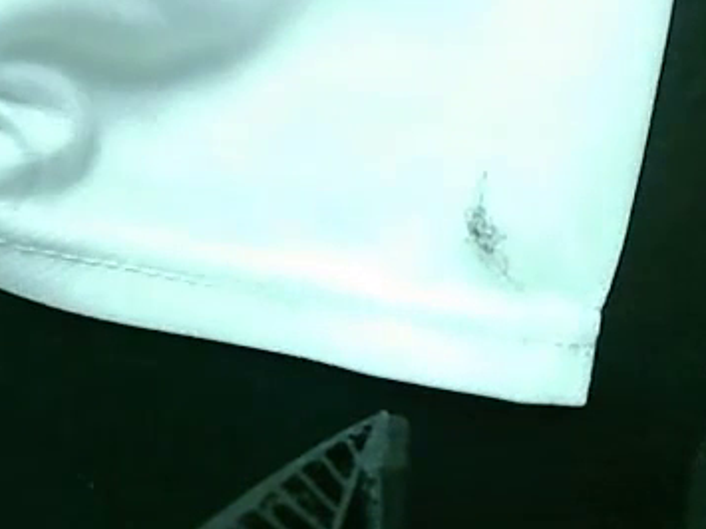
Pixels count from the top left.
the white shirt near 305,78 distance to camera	158 mm.
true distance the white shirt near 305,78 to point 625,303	68 mm.
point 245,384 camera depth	167 mm.
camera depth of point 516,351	158 mm.
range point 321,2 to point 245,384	69 mm.
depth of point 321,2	156 mm.
